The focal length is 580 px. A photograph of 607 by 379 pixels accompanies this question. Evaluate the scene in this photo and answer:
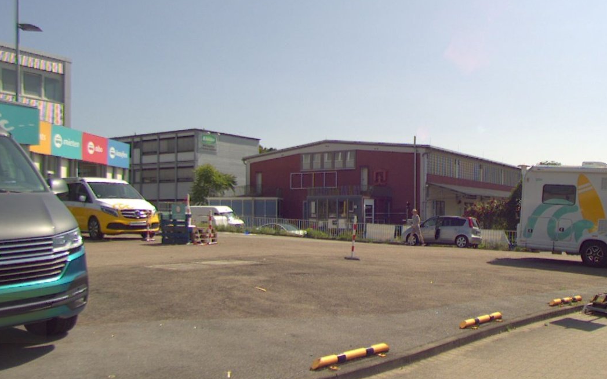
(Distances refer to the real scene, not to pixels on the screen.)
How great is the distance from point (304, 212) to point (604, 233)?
43.6 meters

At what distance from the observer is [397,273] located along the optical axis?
10.4 meters

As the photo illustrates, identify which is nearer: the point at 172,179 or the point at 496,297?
the point at 496,297

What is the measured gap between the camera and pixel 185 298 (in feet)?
23.4

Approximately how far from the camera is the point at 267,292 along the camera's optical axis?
25.5 ft

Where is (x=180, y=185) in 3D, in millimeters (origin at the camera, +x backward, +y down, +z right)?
(-69155, -410, -14161)

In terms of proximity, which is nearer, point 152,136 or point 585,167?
point 585,167

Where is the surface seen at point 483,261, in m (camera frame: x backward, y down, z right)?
(-14.73, 1.82, 4.75)

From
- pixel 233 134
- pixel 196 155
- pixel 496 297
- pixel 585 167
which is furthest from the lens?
pixel 233 134

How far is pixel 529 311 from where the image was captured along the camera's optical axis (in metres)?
7.60

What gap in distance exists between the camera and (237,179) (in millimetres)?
72656

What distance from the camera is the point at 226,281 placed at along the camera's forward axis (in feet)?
27.3

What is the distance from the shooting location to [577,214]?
14945 millimetres

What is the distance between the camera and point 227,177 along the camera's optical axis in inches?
2385

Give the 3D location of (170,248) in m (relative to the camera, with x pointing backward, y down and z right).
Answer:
(-14.13, 1.36, -3.13)

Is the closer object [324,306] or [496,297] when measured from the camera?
[324,306]

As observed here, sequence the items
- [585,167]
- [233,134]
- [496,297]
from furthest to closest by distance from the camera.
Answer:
[233,134] > [585,167] > [496,297]

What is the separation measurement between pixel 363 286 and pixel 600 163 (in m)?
9.64

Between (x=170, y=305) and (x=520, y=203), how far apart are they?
1260 centimetres

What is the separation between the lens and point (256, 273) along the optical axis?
30.1ft

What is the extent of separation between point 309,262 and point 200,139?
5909 cm

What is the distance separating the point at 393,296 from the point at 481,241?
67.2 feet

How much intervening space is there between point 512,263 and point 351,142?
40029 millimetres
